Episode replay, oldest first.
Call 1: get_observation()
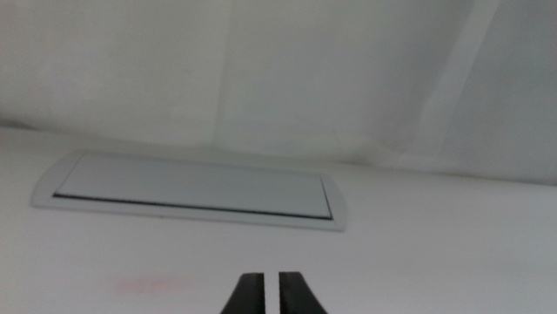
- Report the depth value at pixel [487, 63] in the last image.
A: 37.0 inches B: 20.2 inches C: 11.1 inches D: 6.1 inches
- B
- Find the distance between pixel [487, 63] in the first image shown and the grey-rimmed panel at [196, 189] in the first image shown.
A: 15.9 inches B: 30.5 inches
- A
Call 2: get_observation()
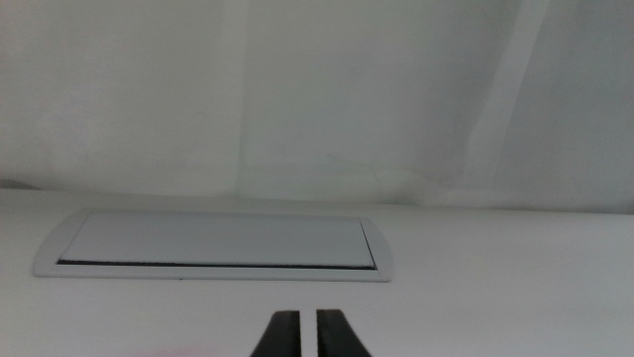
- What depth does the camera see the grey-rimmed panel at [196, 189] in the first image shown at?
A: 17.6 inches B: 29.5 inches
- A
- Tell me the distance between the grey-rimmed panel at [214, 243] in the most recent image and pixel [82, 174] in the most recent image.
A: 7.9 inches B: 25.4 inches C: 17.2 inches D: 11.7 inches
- A
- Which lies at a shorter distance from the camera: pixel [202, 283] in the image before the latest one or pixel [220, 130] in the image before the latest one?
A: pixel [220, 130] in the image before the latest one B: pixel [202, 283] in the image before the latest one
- B
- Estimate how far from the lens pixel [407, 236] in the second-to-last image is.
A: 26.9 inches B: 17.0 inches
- B
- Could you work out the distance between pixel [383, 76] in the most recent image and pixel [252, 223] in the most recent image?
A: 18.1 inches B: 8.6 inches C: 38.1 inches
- B
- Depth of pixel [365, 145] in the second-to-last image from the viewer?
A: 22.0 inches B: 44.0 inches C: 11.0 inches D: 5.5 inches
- A
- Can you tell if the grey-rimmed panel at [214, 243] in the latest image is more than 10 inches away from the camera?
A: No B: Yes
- B
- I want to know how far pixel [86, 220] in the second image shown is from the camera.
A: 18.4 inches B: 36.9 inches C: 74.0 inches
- A
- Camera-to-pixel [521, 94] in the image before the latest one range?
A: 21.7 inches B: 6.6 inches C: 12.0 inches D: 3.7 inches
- A
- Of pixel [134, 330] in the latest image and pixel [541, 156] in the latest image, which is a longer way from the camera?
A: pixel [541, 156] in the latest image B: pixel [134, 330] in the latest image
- A
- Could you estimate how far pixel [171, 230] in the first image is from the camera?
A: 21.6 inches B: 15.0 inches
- B
